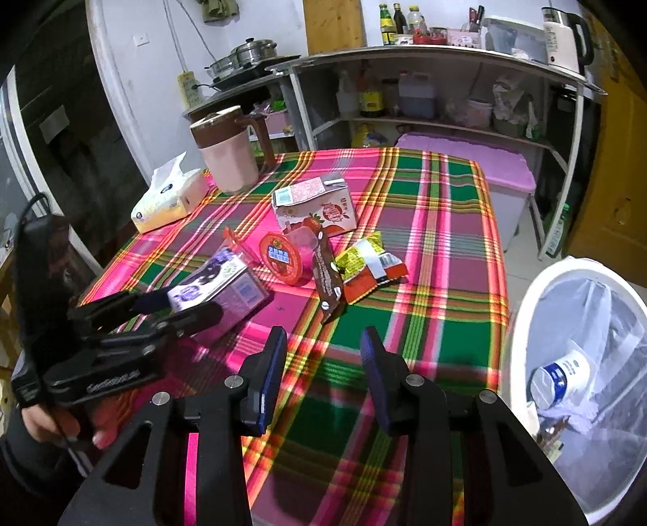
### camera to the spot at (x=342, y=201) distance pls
22.3 cm

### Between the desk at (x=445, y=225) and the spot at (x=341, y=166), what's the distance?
20.4 cm

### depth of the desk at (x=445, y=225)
22.5 cm

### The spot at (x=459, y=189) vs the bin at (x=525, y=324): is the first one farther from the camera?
Yes

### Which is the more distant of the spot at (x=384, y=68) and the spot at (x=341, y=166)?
The spot at (x=384, y=68)

